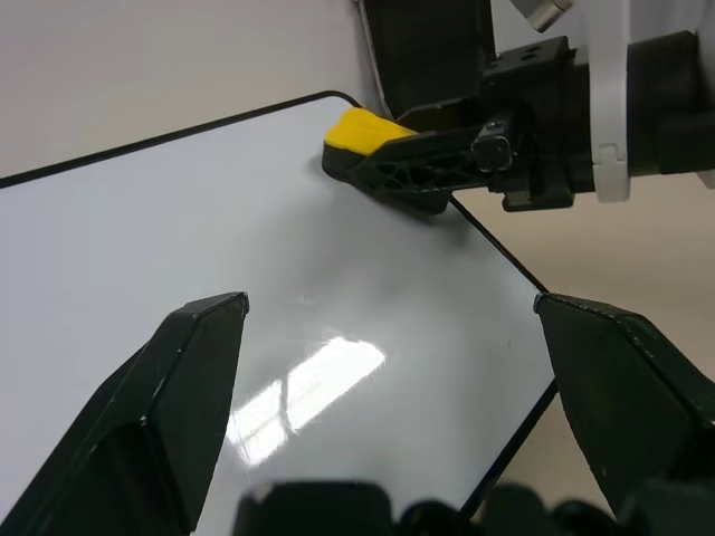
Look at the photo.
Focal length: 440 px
**Question:** What's the camera depth reading for the eraser @ <363, 128>, in inches?
**Answer:** 7.9

**Question:** Checking: how far is the eraser @ <363, 128> from point <641, 477>, in inches?
**Answer:** 6.6

**Question:** Please give distance of point <664, 58> from point <137, 366>. I need it in inches.
**Answer:** 6.5

**Question:** Point <664, 58> is how far from the camera, in inches?
**Answer:** 5.3

